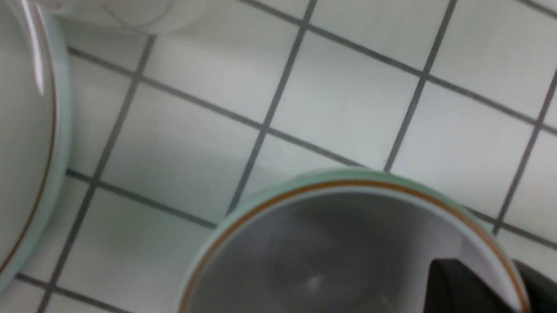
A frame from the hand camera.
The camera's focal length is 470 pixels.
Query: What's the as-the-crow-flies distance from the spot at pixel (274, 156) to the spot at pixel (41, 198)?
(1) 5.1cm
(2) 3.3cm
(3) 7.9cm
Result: (3)
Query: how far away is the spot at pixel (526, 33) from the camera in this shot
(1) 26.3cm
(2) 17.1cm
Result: (2)
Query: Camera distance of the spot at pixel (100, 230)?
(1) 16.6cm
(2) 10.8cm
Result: (1)
